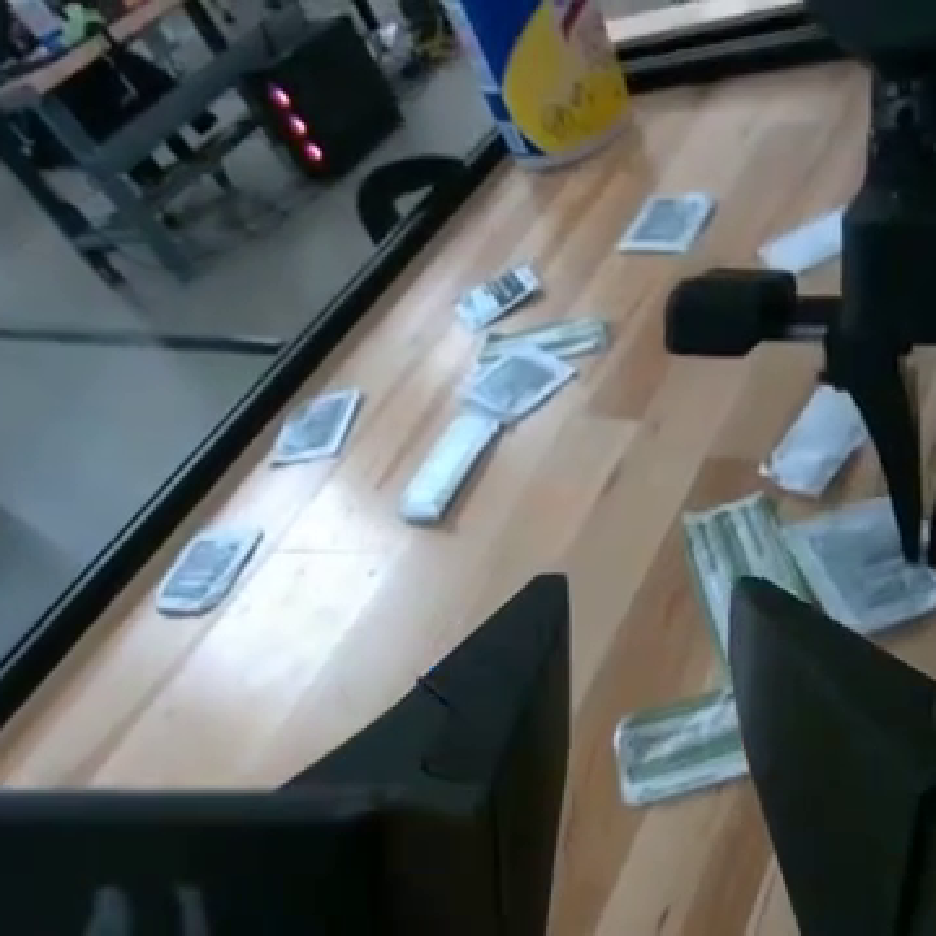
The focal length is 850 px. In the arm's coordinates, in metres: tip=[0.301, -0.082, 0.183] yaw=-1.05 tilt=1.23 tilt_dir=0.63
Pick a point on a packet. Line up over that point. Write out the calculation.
Packet: at (864, 578)
Where the gripper would land: below the picture
Gap right in the picture ~ 0.049 m
Gap up in the picture ~ 0.145 m
Picture right, in the arm's axes = (cos(yaw), sin(yaw)) = (cos(-1.05), sin(-1.05)) = (0.498, -0.867)
Picture up, in the arm's axes = (-sin(yaw), cos(yaw)) = (0.867, 0.498)
Move = gap right * picture right + gap up * picture up = 0.049 * (0.498, -0.867) + 0.145 * (0.867, 0.498) = (0.150, 0.030) m
Goal = tip + move = (0.301, -0.082) + (0.150, 0.030) = (0.451, -0.052) m
Length of the move = sqrt(0.150**2 + 0.030**2) = 0.153 m
Lined up already (within 0.02 m)? 0.153 >= 0.02, so no
